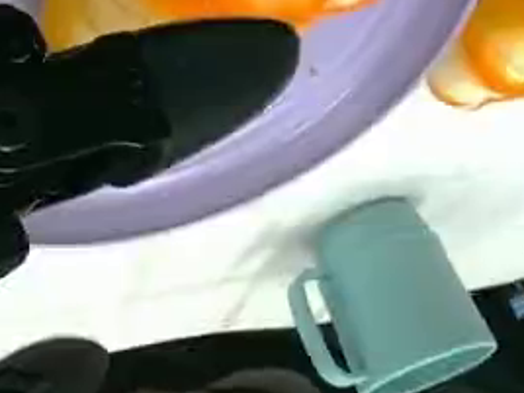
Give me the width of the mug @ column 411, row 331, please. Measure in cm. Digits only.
9.2

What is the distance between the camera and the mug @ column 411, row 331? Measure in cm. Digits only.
39.3

